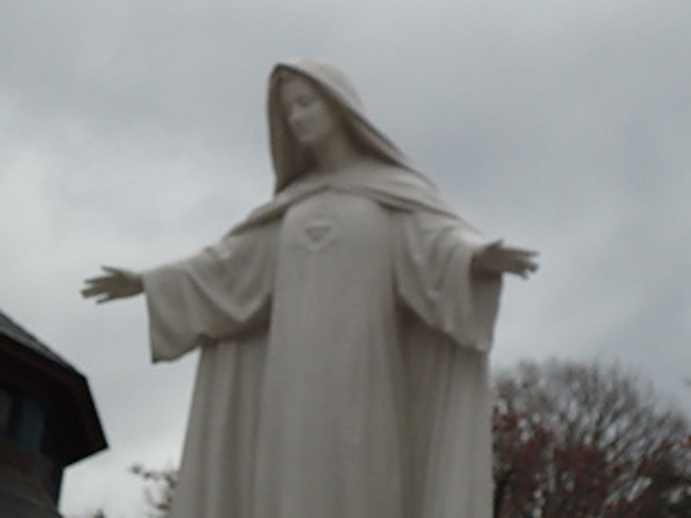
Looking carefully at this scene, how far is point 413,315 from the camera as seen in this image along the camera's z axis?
226 inches

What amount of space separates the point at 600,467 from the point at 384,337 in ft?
67.3

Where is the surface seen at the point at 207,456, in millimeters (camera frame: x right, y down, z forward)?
(-509, 730, 5762)

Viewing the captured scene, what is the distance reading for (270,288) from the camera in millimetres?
5926

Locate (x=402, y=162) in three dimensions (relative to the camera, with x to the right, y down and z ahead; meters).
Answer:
(0.23, -0.38, 6.11)

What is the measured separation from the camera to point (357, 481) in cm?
533

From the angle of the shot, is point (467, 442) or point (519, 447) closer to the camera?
point (467, 442)

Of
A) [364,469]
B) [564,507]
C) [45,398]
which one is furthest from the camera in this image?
[564,507]

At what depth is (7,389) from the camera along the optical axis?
19597mm

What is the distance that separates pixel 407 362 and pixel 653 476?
65.0 ft

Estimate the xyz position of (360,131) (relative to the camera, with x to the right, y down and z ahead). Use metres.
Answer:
(0.06, -0.50, 6.07)

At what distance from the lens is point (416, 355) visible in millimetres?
5744

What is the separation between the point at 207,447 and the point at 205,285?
2.11 ft

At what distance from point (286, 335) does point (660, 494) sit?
874 inches

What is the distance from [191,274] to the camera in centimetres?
606

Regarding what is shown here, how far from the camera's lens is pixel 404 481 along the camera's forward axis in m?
5.52

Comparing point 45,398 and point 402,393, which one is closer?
point 402,393

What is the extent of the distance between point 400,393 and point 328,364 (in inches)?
13.2

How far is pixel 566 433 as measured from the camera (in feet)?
91.2

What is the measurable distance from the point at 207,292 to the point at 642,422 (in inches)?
940

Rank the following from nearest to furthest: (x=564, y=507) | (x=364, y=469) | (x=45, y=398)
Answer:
1. (x=364, y=469)
2. (x=45, y=398)
3. (x=564, y=507)

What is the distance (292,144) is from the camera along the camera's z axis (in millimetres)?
6179
